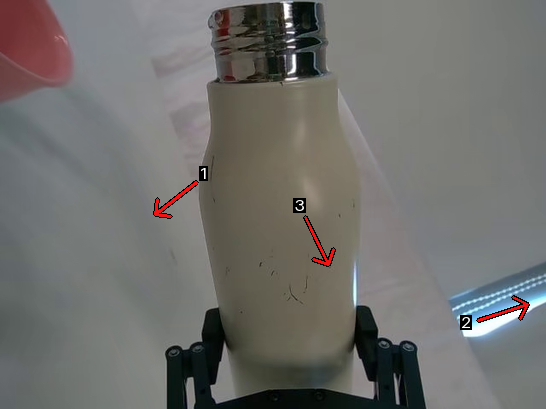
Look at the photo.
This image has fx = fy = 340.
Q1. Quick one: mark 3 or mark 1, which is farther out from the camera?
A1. Mark 1.

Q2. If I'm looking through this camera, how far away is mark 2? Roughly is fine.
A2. 702 mm.

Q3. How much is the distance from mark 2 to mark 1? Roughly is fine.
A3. 767 mm.

